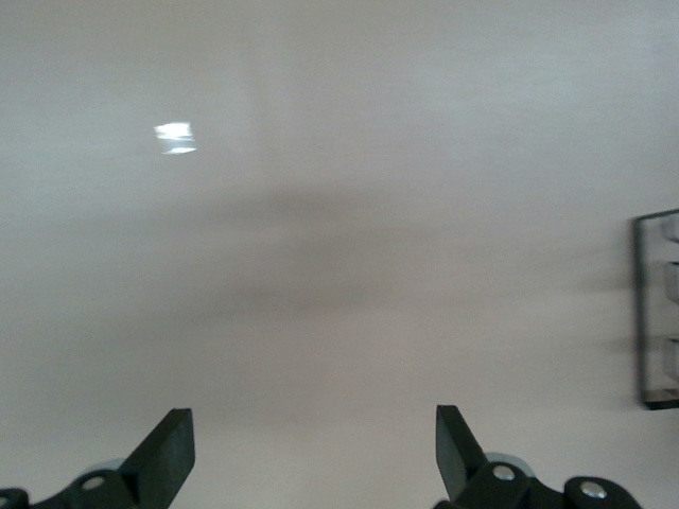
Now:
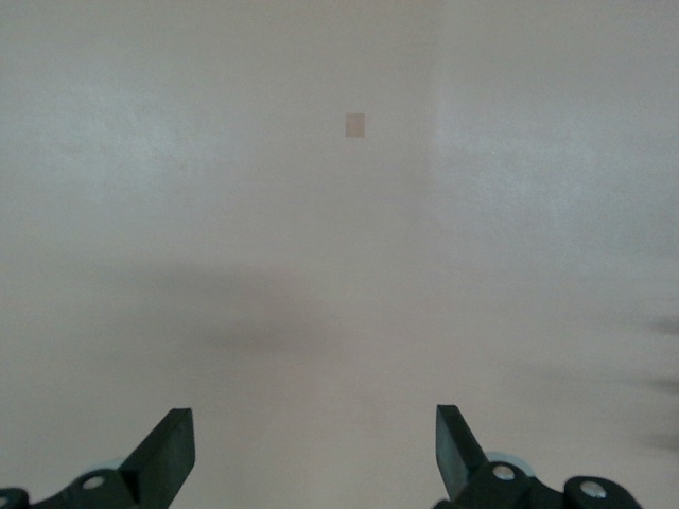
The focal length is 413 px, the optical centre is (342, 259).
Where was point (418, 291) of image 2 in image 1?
[296, 304]
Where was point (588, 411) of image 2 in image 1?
[511, 388]
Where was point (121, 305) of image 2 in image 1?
[7, 381]
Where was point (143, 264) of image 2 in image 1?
[11, 337]
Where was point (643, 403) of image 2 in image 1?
[569, 368]
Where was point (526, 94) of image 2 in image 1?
[355, 47]
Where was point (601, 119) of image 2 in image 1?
[453, 56]
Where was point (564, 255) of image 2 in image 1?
[447, 229]
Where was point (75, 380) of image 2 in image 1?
out of view
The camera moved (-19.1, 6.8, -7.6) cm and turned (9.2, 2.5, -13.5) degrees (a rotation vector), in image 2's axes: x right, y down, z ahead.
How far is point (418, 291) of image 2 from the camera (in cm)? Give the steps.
Match in image 1: (296, 304)
Lens distortion: small
With the camera's turn undone = (296, 304) rotated by (-9.2, -2.5, 13.5) degrees = (259, 358)
Shift in x = 259 - 418 = -159 px
Pixels from centre = 259 - 342 = -83 px
Depth = (focal length * move right - pixels from centre * move ahead) / shift = (413 * (-19.1) - (-83) * (-7.6)) / (-159) = (-7888.3 - 630.8) / (-159) = -8519.1 / (-159) = 53.6 cm
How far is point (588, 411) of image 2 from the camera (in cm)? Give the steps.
Match in image 1: (511, 388)
Lens distortion: small
With the camera's turn undone = (511, 388) rotated by (-9.2, -2.5, 13.5) degrees = (457, 499)
Shift in x = 457 - 588 = -131 px
Pixels from centre = 457 - 342 = 115 px
Depth = (focal length * move right - pixels from centre * move ahead) / shift = (413 * (-19.1) - 115 * (-7.6)) / (-131) = (-7888.3 - (-874)) / (-131) = -7014.3 / (-131) = 53.5 cm
